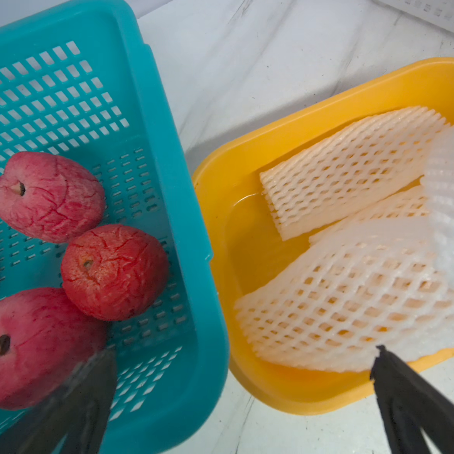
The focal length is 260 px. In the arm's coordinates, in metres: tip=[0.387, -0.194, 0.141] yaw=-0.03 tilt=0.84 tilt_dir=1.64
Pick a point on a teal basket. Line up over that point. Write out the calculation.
Teal basket: pixel (165, 111)
Spot straight below the gripper: (262, 348)
Offset right in the image ≈ -0.049 m
Offset up in the image ≈ 0.121 m
Image right, in the arm's axes = (cos(yaw), sin(yaw)) = (cos(-0.03), sin(-0.03)) = (1.000, -0.030)
Image up, in the arm's axes = (-sin(yaw), cos(yaw)) = (0.030, 1.000)
Move = offset right × image right + offset up × image up = -0.049 × (1.000, -0.030) + 0.121 × (0.030, 1.000) = (-0.045, 0.122) m
Goal = tip + move = (0.387, -0.194) + (-0.045, 0.122) = (0.342, -0.072) m
Distance to move = √((-0.045)² + 0.122²) = 0.130 m
Lined up to begin with (within 0.02 m)? 0.130 ≥ 0.02, so no
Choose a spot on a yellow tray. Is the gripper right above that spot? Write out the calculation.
Yellow tray: pixel (445, 71)
Spot straight below the gripper: (262, 348)
Offset right in the image ≈ 0.141 m
Offset up in the image ≈ 0.175 m
Image right, in the arm's axes = (cos(yaw), sin(yaw)) = (cos(-0.03), sin(-0.03)) = (1.000, -0.030)
Image up, in the arm's axes = (-sin(yaw), cos(yaw)) = (0.030, 1.000)
Move = offset right × image right + offset up × image up = 0.141 × (1.000, -0.030) + 0.175 × (0.030, 1.000) = (0.146, 0.171) m
Goal = tip + move = (0.387, -0.194) + (0.146, 0.171) = (0.533, -0.023) m
Distance to move = √(0.146² + 0.171²) = 0.225 m
Lined up (within 0.02 m)? 0.225 ≥ 0.02, so no
